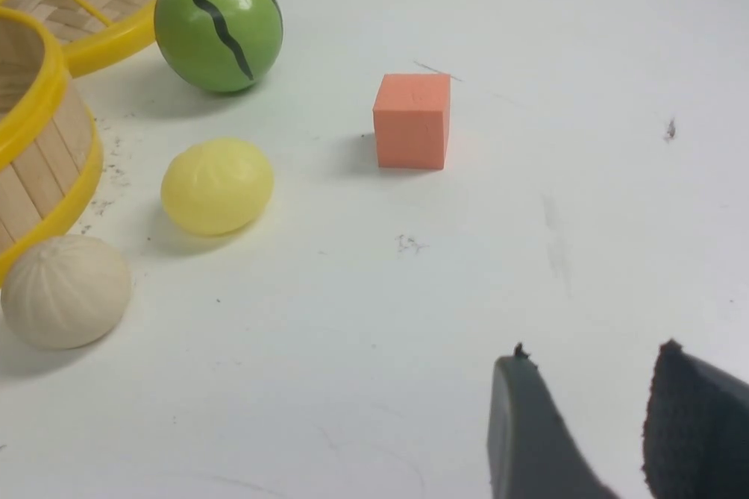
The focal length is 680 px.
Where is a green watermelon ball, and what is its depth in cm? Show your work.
Position in the image: (219, 26)
Edge pixels: (155, 27), (282, 27)
Size in pixels = 282 − 155 = 127 px
Actual size ≈ 7.1 cm
Distance from the camera = focal length × actual size ÷ size in pixels = 680 × 7.1 ÷ 127 = 38.0 cm
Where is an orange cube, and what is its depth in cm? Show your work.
Position in the image: (412, 104)
Edge pixels: (409, 168), (412, 74)
Size in pixels = √((412 − 409)² + (168 − 74)²) = 94 px
Actual size ≈ 4.6 cm
Distance from the camera = focal length × actual size ÷ size in pixels = 680 × 4.6 ÷ 94 = 33.3 cm
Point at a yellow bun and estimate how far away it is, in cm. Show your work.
Position in the image: (219, 177)
Edge pixels: (162, 205), (270, 169)
Size in pixels = √((270 − 162)² + (205 − 169)²) = 114 px
Actual size ≈ 5.3 cm
Distance from the camera = focal length × actual size ÷ size in pixels = 680 × 5.3 ÷ 114 = 31.6 cm
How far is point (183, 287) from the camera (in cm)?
30.6
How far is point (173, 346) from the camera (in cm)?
28.1
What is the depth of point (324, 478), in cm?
22.9
